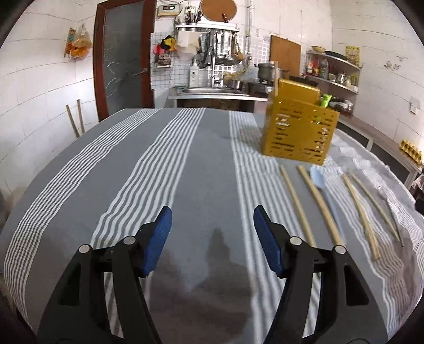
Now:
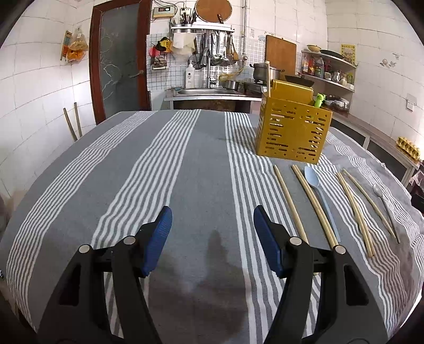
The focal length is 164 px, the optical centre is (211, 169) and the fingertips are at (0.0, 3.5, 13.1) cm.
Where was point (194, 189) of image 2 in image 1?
[198, 188]
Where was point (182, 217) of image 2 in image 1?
[185, 217]
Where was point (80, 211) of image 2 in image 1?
[80, 209]
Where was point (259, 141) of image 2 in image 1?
[265, 141]
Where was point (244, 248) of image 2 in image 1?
[249, 248]
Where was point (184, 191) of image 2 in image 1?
[188, 189]
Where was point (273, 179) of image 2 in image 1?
[279, 180]
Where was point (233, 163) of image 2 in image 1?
[238, 162]
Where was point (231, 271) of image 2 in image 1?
[234, 271]
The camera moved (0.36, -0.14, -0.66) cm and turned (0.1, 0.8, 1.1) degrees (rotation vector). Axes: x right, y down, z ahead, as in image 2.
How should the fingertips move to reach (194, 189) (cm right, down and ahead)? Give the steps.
Match in image 1: (198, 188)
Lens distortion: small
Corrected for the turn = (198, 188) rotated by (-0.1, -0.8, -1.1) degrees = (196, 189)
Parallax in x = 196 - 194 = 2 px, too small to triangulate
Depth by eye ≈ 24.2 cm
Right of the camera = (x - centre x) × depth / focal length = (194 - 211) × 24.2 / 164 = -2.5 cm
Down from the camera = (y - centre y) × depth / focal length = (189 - 169) × 24.2 / 164 = 3.0 cm
Offset = (right, down, depth) - fingertips = (-2.5, 3.0, 24.2) - (0.0, 3.5, 13.1) = (-2.5, -0.5, 11.1) cm
Would closing now pinch that exact spot? no
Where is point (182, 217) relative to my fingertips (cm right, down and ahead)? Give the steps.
Match in image 1: (185, 217)
Lens distortion: small
Corrected for the turn = (185, 217) rotated by (-0.1, -0.8, -1.1) degrees = (184, 218)
Parallax in x = 184 - 182 = 2 px, too small to triangulate
Depth by eye ≈ 19.4 cm
Right of the camera ≈ -3.6 cm
Down from the camera ≈ 6.0 cm
Offset = (right, down, depth) - fingertips = (-3.6, 6.0, 19.4) - (0.0, 3.5, 13.1) = (-3.6, 2.5, 6.3) cm
Would closing now pinch that exact spot? no
